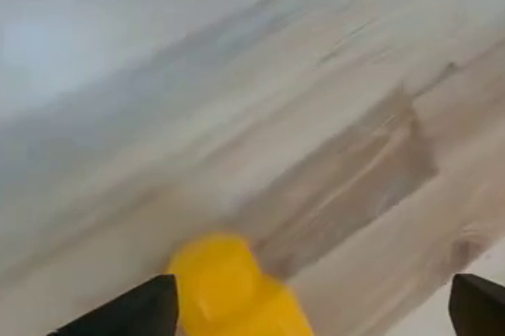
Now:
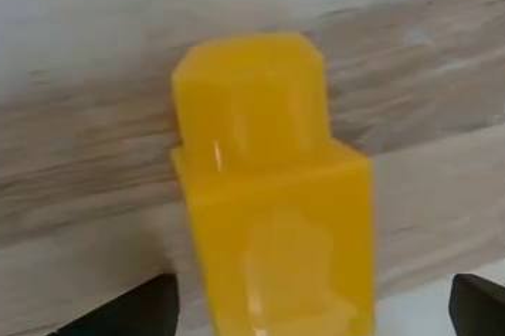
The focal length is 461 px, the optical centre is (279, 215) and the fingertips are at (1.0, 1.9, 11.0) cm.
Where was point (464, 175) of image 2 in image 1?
[373, 254]
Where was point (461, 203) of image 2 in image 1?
[381, 272]
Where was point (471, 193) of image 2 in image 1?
[384, 263]
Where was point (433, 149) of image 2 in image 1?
[342, 248]
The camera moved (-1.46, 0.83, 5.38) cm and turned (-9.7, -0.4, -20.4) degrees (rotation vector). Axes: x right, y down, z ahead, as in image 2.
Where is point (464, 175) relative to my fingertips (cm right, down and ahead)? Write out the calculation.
Same point in image 1: (373, 254)
Lens distortion: small
Without the rotation = (373, 254) rotated by (9.7, 0.4, 20.4) degrees = (370, 208)
Shift in x = 370 - 464 = -94 px
Pixels from centre = 370 - 279 = 91 px
Depth = (focal length * move right - pixels from centre * move ahead) / shift = (461 * (-1.46) - 91 * 5.38) / (-94) = (-673.06 - 489.58) / (-94) = -1162.64 / (-94) = 12.4 cm
Right of the camera = (x - centre x) * depth / focal length = (464 - 279) * 12.4 / 461 = 5.0 cm
Down from the camera = (y - centre y) * depth / focal length = (175 - 215) * 12.4 / 461 = -1.1 cm
From the fingertips = (right, down, depth) - fingertips = (5.0, -1.1, 12.4) - (1.0, 1.9, 11.0) = (4.0, -3.0, 1.4) cm
If I closed now, would that point be between the fingertips? no
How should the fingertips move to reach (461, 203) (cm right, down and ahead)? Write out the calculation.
Same point in image 1: (381, 272)
Lens distortion: small
Without the rotation = (381, 272) rotated by (9.7, 0.4, 20.4) degrees = (371, 227)
Shift in x = 371 - 461 = -90 px
Pixels from centre = 371 - 279 = 92 px
Depth = (focal length * move right - pixels from centre * move ahead) / shift = (461 * (-1.46) - 92 * 5.38) / (-90) = (-673.06 - 494.96) / (-90) = -1168.02 / (-90) = 13.0 cm
Right of the camera = (x - centre x) * depth / focal length = (461 - 279) * 13.0 / 461 = 5.1 cm
Down from the camera = (y - centre y) * depth / focal length = (203 - 215) * 13.0 / 461 = -0.3 cm
From the fingertips = (right, down, depth) - fingertips = (5.1, -0.3, 13.0) - (1.0, 1.9, 11.0) = (4.1, -2.2, 2.0) cm
If I closed now, would that point be between the fingertips? no
